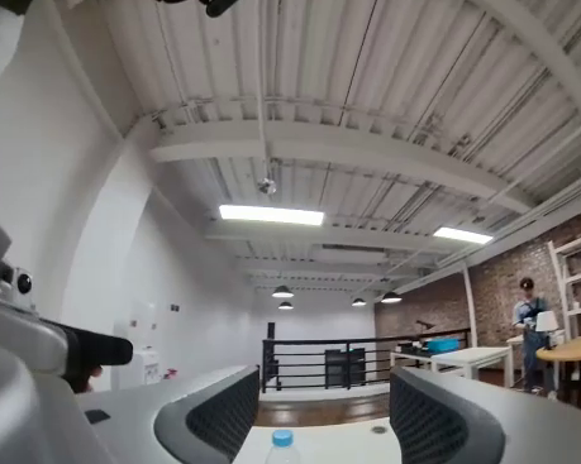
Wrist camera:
Comparing the spot at pixel (255,151) with the spot at pixel (318,218), the nearer to the camera is the spot at pixel (255,151).
From the spot at pixel (255,151) to the spot at pixel (209,173) it is 3.6 ft.
The vector from the spot at pixel (248,230) to the spot at pixel (460,202) has a length of 12.0 ft.
Of the pair the spot at pixel (209,173) and the spot at pixel (281,233), the one farther out is the spot at pixel (281,233).
From the lens, the spot at pixel (248,230) is about 11.4 ft away.
